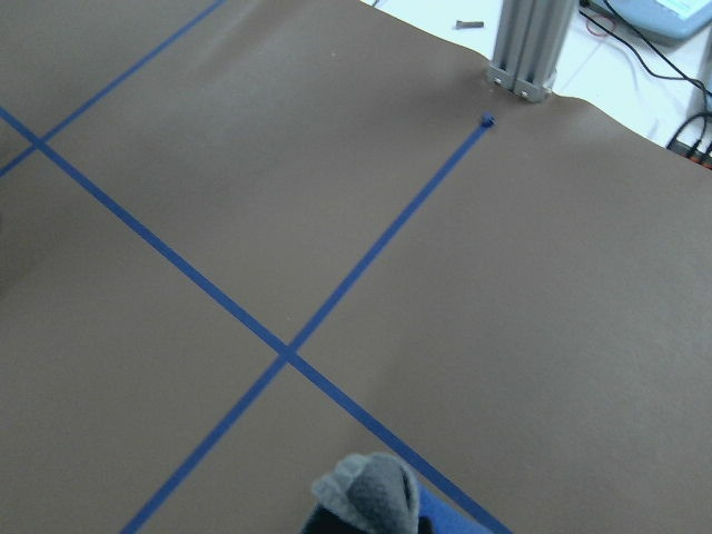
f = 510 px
1. Farther one, the point at x=40, y=239 or the point at x=249, y=496?
The point at x=40, y=239.
2. Let me know the depth of the point at x=206, y=375. Answer in inches.
17.8 inches.
3. Estimate how far from the lens the point at x=105, y=137 is. Answer in inches.
23.3 inches.
4. How far does the point at x=79, y=108 lie from the point of view of this shot? Answer in inches.
24.3 inches.
5. What's the depth to the point at x=170, y=38? Answer in inches.
26.0 inches.
6. What's the distance from my viewpoint to the point at x=376, y=280? Answer in inches.
19.0 inches.
